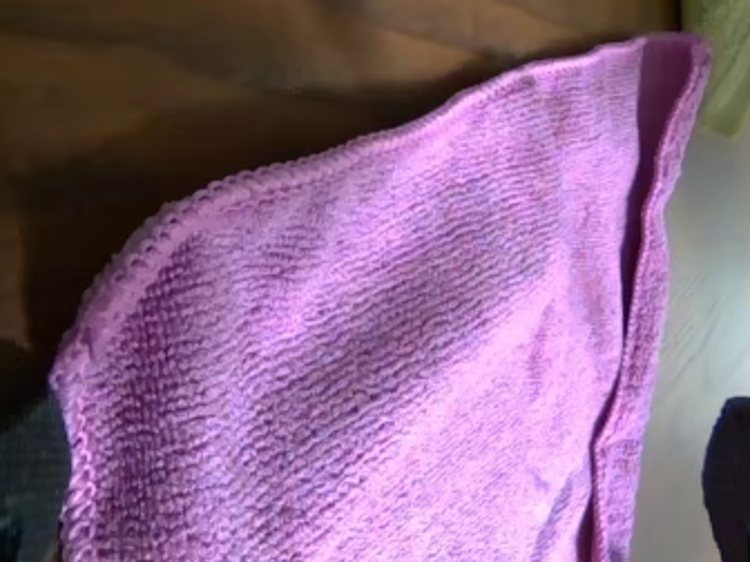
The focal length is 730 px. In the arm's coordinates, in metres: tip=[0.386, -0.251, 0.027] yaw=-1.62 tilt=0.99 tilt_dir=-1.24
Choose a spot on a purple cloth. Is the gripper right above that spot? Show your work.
Purple cloth: pixel (356, 373)
Going straight down, the gripper lands at: (209, 373)
Offset right in the picture ≈ 0.036 m
Offset up in the picture ≈ -0.011 m
Picture right, in the arm's axes = (cos(yaw), sin(yaw)) = (cos(-1.62), sin(-1.62)) = (-0.049, -0.999)
Picture up, in the arm's axes = (-sin(yaw), cos(yaw)) = (0.999, -0.049)
Move = offset right × picture right + offset up × picture up = 0.036 × (-0.049, -0.999) + (-0.011) × (0.999, -0.049) = (-0.013, -0.035) m
New position = tip + move = (0.386, -0.251) + (-0.013, -0.035) = (0.373, -0.286) m
Distance to move = √((-0.013)² + (-0.035)²) = 0.037 m
Lined up (within 0.02 m)? 0.037 ≥ 0.02, so no
